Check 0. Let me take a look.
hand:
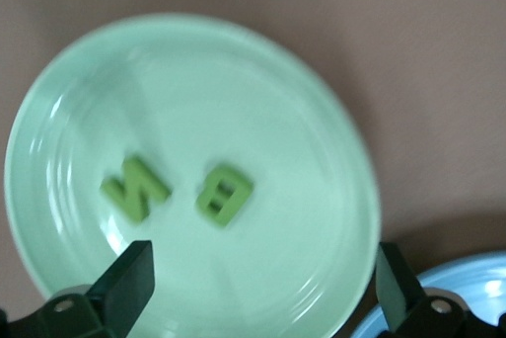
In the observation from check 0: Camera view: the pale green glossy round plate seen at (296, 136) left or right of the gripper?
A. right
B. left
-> A
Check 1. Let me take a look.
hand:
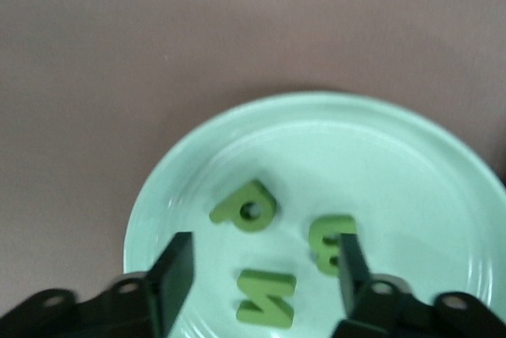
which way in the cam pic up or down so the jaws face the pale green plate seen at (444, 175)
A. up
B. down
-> A
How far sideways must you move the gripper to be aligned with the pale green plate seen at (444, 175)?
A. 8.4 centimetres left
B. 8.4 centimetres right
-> B
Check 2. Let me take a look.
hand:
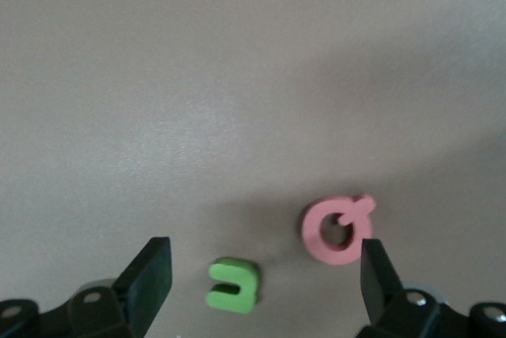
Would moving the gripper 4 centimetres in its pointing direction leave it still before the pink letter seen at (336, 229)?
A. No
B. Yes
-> A
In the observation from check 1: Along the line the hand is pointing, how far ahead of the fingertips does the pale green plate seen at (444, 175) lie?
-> 2.0 centimetres
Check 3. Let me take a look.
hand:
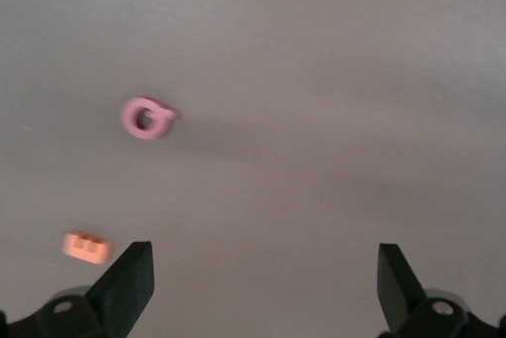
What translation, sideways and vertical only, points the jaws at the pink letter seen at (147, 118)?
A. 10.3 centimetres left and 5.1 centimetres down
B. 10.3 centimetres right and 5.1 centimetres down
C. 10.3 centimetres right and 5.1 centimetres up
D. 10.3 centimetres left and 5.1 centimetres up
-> D
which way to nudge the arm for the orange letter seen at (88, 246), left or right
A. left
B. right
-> A
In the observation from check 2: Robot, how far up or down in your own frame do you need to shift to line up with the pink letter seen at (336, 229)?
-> 0.5 centimetres up
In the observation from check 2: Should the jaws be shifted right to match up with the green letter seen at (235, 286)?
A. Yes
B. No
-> B
